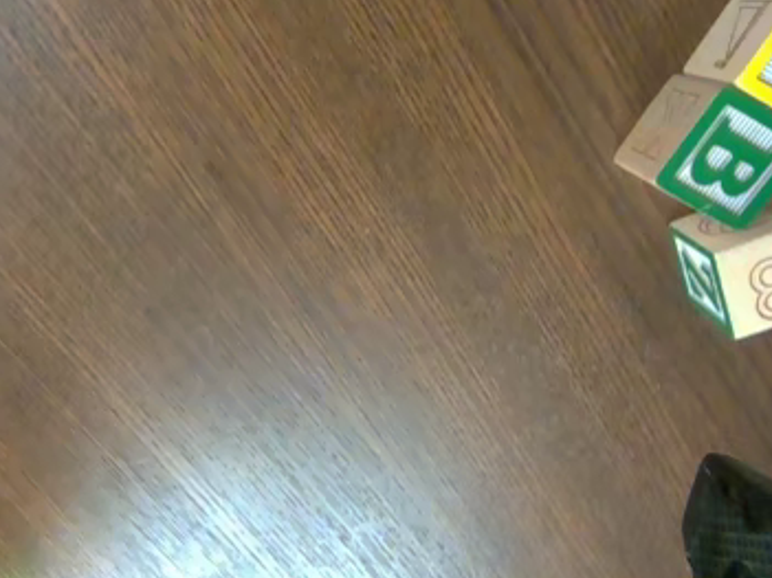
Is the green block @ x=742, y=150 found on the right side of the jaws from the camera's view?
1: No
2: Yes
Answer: 2
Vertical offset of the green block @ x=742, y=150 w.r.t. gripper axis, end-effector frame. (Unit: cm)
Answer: 1.6 cm up
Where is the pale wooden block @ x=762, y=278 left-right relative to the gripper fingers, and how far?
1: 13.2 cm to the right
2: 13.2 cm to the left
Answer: 1
